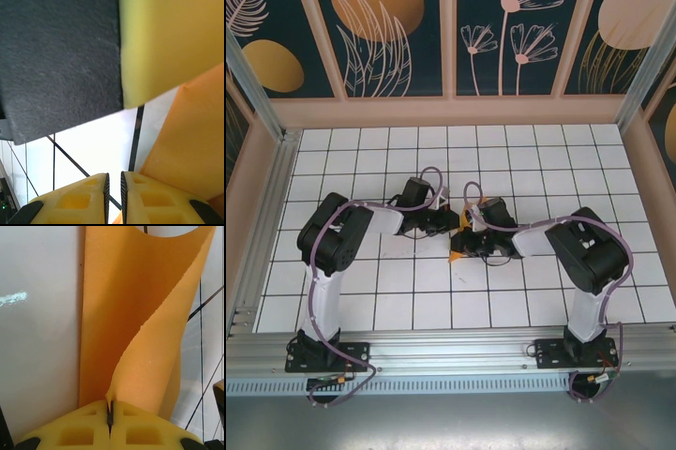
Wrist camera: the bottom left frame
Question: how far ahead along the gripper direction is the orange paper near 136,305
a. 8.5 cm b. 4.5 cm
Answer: b.

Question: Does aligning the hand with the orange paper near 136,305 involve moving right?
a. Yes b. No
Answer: a.

